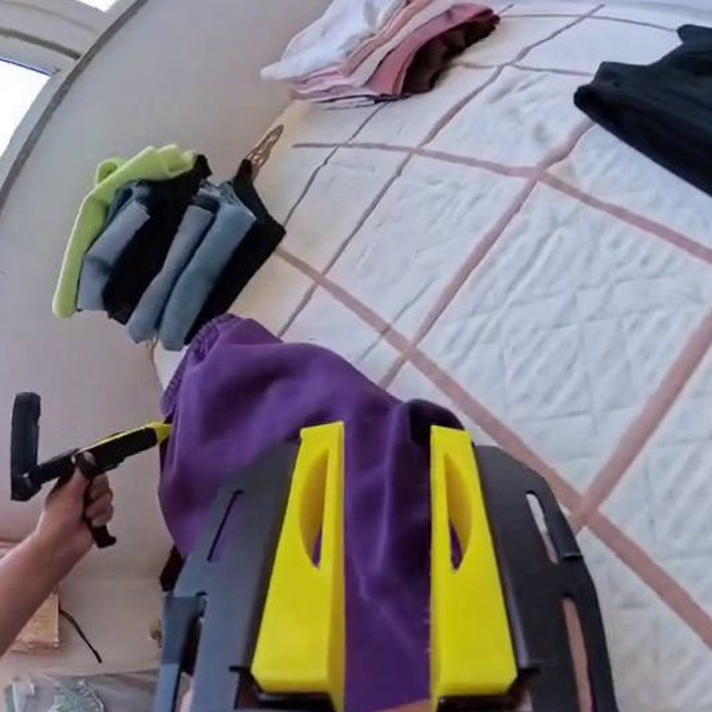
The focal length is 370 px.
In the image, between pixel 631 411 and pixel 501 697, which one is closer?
pixel 501 697

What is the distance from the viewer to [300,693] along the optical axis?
4.7cm

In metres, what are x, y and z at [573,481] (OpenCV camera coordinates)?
(0.133, 0.069, 0.194)

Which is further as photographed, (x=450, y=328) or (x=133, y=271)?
(x=133, y=271)

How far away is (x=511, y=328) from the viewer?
0.891 ft

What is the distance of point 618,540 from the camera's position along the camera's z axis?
16.1 centimetres

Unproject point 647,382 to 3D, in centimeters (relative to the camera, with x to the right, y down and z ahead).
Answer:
(17.9, 0.3, 19.1)

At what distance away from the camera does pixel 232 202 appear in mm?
570

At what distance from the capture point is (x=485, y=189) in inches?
14.04

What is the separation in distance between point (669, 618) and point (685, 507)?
0.211 feet

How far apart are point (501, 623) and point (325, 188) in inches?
23.97

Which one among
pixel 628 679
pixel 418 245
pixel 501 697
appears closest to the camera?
pixel 501 697

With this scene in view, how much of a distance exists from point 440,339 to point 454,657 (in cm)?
27.6

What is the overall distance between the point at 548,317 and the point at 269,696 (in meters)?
0.276

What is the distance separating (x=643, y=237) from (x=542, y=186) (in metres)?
0.109

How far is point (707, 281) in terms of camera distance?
18.9 centimetres

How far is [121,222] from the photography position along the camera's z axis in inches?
19.65

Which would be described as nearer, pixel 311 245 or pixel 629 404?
pixel 629 404

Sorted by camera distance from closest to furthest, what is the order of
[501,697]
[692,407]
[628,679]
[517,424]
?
[501,697]
[628,679]
[692,407]
[517,424]

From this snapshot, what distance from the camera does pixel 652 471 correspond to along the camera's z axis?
6.56 inches

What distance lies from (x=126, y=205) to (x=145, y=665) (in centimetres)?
151.5

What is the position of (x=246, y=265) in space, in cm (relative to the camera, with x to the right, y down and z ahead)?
(-17.3, -15.0, 60.3)

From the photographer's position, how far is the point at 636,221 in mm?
241
